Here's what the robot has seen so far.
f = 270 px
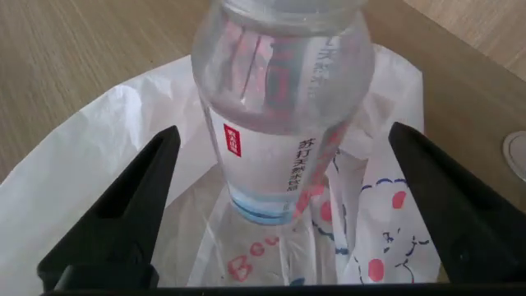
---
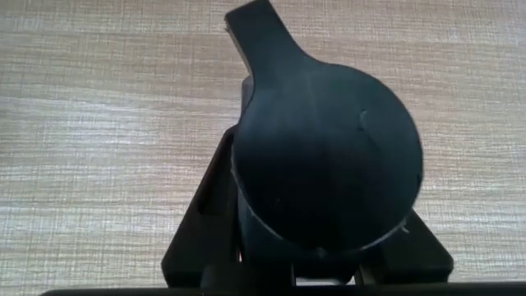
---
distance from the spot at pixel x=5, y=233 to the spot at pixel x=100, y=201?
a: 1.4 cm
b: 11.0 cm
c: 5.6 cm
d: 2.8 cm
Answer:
c
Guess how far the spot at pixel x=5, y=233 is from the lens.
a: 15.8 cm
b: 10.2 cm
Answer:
a
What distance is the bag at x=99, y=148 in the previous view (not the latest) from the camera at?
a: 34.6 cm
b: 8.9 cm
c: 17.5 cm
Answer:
c
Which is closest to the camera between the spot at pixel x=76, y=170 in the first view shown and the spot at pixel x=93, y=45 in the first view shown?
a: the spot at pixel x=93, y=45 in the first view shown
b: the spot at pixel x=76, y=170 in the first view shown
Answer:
b
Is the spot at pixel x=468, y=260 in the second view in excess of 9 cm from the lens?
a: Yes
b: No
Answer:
a
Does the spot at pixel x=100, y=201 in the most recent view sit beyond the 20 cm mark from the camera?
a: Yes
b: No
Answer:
b
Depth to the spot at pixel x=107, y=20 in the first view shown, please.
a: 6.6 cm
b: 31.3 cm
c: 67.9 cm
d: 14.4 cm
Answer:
b
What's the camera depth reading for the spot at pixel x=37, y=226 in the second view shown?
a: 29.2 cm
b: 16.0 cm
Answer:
b
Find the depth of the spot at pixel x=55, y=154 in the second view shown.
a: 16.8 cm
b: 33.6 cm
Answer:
a
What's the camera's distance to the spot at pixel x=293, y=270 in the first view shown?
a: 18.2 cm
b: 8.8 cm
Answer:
a
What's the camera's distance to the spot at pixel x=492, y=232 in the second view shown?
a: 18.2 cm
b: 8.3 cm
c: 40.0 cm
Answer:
a
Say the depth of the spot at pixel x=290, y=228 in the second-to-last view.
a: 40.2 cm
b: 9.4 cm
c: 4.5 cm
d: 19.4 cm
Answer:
d
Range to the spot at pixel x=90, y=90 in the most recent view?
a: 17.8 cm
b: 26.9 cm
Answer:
a
